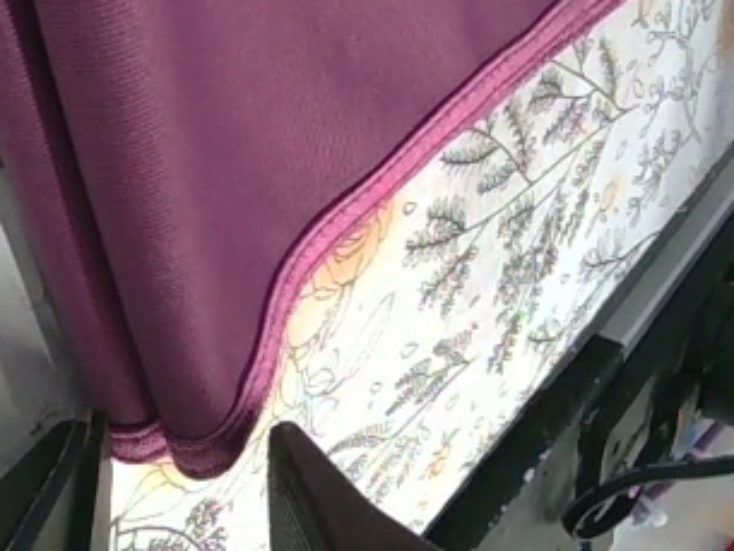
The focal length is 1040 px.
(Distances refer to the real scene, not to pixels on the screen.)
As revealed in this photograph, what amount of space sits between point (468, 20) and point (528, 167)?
0.230 ft

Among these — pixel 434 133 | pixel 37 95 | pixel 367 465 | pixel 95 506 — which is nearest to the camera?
pixel 37 95

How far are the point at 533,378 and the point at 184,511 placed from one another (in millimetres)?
157

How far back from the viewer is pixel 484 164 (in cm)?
23.6

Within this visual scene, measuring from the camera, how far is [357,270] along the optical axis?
7.96 inches

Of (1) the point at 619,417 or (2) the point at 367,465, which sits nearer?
(2) the point at 367,465

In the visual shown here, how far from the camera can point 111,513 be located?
160 millimetres

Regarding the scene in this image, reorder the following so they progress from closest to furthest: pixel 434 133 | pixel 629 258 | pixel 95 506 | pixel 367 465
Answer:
pixel 95 506 → pixel 434 133 → pixel 367 465 → pixel 629 258

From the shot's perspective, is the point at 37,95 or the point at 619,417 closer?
the point at 37,95

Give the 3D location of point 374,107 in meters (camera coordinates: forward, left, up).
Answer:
(0.173, 0.000, 0.027)

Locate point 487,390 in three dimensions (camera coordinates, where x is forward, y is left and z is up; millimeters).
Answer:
(284, -31, -31)

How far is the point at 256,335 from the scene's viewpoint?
154 mm

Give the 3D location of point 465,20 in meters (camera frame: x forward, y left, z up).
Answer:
(0.191, -0.017, 0.045)

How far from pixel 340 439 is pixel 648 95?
6.03 inches

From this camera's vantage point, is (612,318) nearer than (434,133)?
No

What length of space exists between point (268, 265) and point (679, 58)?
211 mm

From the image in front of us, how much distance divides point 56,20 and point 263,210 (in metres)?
0.052

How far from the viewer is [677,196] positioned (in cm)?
37.6

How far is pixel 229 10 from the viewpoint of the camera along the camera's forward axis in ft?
0.440

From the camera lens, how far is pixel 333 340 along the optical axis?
20.3cm

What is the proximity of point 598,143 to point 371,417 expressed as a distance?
0.108 meters

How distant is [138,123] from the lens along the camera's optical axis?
0.381 feet

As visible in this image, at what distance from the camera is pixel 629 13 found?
0.918ft
